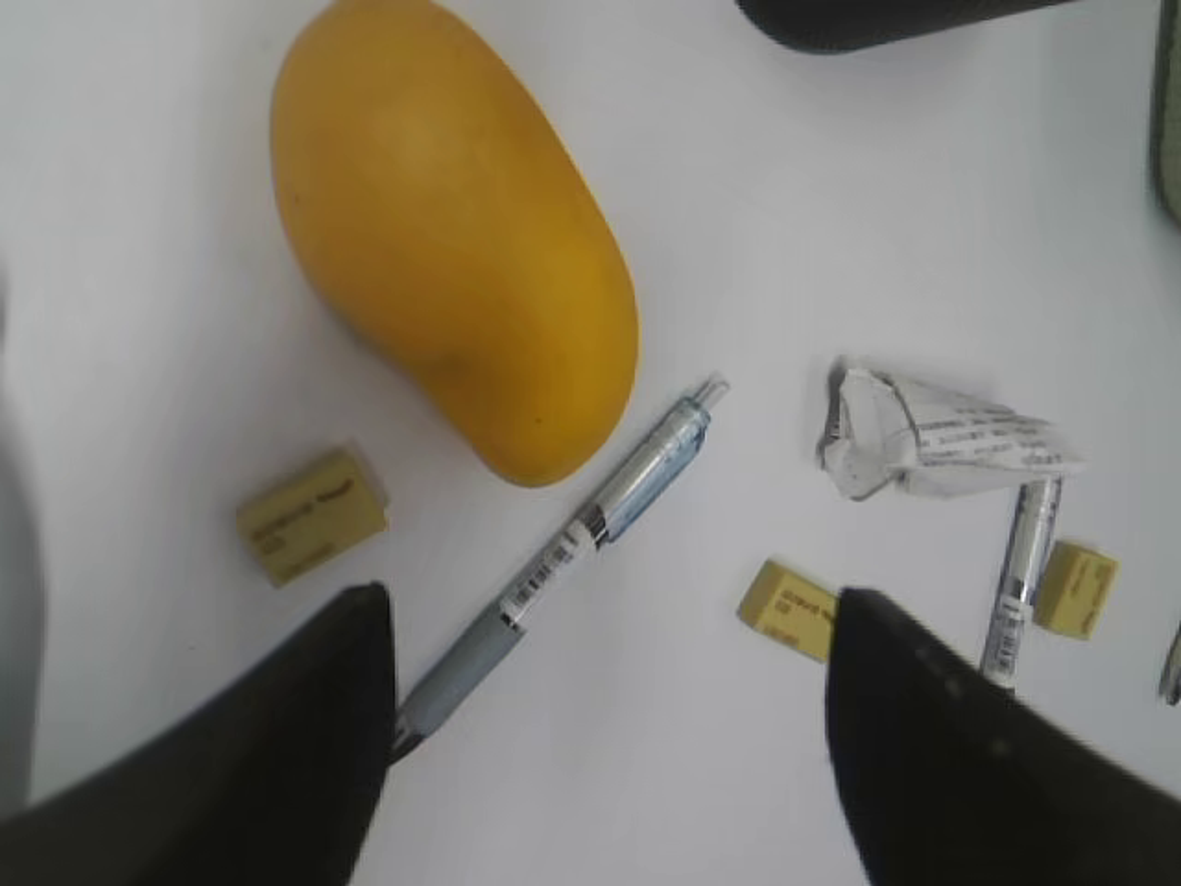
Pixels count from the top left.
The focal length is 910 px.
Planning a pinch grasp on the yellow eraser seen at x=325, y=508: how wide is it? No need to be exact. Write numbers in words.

one inch

